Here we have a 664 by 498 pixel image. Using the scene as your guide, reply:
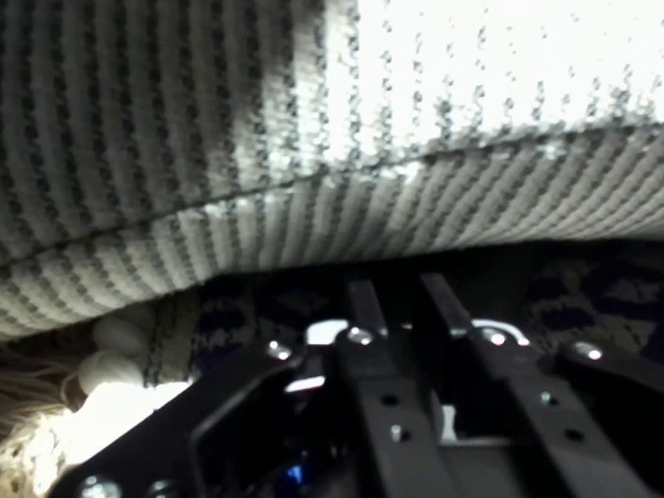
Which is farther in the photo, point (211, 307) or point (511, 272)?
point (511, 272)

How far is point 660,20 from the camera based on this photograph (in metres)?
0.13

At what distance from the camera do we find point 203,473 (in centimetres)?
9.4

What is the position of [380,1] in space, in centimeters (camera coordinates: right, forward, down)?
(1.0, 12.4, -5.3)

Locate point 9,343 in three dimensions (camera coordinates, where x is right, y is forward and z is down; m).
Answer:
(-0.113, 0.189, 0.033)

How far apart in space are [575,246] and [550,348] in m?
0.07

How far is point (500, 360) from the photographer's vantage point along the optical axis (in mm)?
122

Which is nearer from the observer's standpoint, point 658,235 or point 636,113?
point 636,113

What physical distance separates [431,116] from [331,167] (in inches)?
1.00

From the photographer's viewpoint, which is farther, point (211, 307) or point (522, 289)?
point (522, 289)

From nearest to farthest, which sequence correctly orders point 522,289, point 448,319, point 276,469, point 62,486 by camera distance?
point 62,486 → point 276,469 → point 448,319 → point 522,289

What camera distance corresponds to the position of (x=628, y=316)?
0.740ft

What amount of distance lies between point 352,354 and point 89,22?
9.2 centimetres

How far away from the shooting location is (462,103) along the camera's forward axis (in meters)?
0.13

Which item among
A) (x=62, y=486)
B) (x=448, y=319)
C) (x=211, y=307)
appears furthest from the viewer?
(x=211, y=307)

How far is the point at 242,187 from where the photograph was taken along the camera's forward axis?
13.0 cm

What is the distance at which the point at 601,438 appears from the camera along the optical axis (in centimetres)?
9.3

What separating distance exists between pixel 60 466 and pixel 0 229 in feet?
0.22

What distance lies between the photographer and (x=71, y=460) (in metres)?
0.15

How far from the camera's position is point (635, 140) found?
14.5 centimetres

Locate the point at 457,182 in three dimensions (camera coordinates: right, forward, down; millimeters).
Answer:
(31, 147, -17)

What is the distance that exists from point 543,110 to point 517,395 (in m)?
0.07

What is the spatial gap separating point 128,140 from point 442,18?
0.240 ft
